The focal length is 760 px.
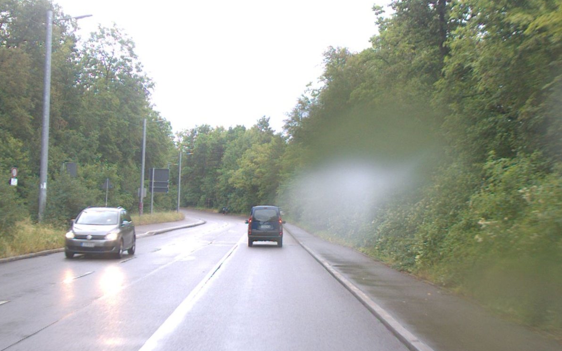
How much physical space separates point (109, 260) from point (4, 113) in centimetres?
2917

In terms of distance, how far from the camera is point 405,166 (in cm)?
2586

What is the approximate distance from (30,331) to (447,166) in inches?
538

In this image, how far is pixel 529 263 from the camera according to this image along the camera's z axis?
11.7m

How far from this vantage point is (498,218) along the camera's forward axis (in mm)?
13556

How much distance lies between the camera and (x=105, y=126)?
215 ft

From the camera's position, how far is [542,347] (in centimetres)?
831

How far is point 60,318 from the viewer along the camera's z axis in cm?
1052

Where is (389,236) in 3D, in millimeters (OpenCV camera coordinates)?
(3382, 1809, 23704)

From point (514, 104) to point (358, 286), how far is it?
474 cm

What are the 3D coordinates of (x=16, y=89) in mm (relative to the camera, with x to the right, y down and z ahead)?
(-16317, -5055, 47589)

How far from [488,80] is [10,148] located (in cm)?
3610

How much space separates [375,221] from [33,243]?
11.4m

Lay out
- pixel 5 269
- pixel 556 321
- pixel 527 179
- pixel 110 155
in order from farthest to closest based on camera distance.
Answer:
pixel 110 155 → pixel 5 269 → pixel 527 179 → pixel 556 321

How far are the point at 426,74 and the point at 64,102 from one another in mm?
47943

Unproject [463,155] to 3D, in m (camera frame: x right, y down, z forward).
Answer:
(4.06, -0.41, 16.96)

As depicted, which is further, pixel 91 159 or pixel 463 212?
pixel 91 159

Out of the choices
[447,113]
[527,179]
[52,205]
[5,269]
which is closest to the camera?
[527,179]

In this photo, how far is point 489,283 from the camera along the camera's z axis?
40.9 feet

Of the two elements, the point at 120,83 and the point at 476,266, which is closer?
the point at 476,266

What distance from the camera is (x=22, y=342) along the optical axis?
880cm

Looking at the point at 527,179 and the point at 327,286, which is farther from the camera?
the point at 327,286

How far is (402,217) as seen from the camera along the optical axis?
2103 centimetres
